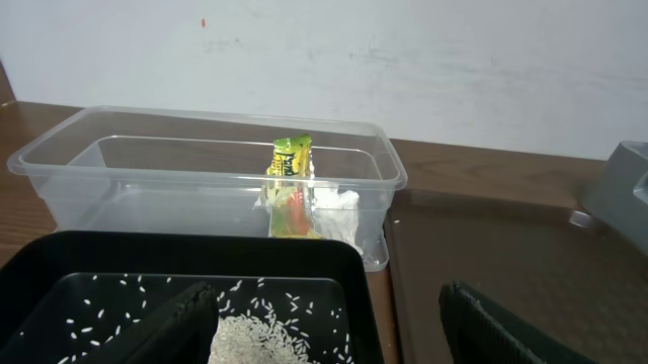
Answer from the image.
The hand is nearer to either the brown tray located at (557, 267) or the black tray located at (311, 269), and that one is the black tray.
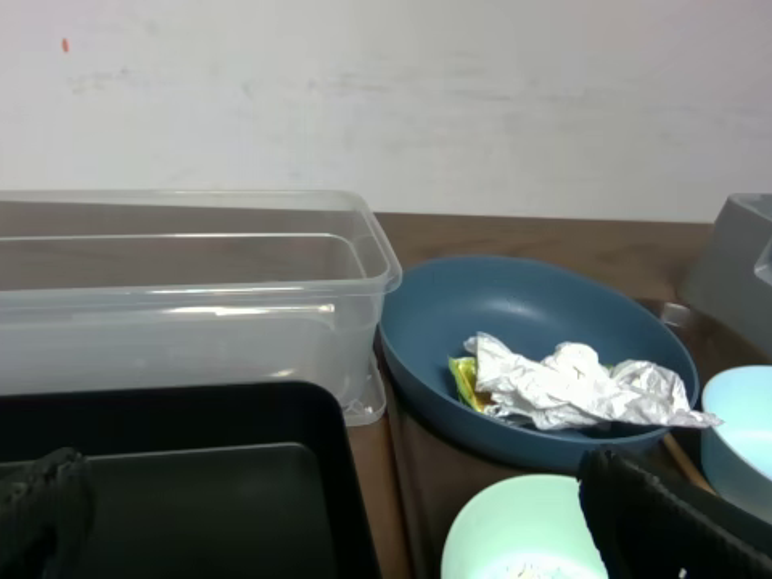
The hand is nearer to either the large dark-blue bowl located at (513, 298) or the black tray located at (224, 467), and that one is the black tray.
